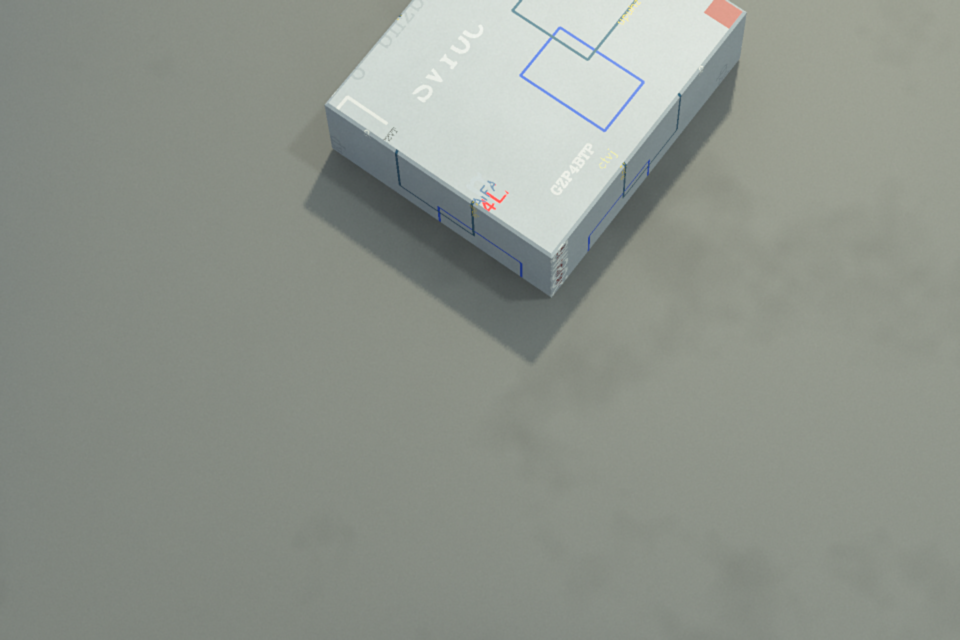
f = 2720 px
what is distance between the box near x=531, y=113 and point x=354, y=421
Reply in plain English.

roughly 9 cm

Determine the distance from point x=627, y=196 to point x=624, y=0. Reply in plain English.

They're about 5 cm apart.

please estimate depth for the box near x=531, y=113
Reply in plain English.

69 cm.

Is point x=21, y=599 less than 140 cm away from where the picture was taken?

Yes.

Estimate depth: point x=354, y=421. Reply in plain English.

It's about 70 cm away.

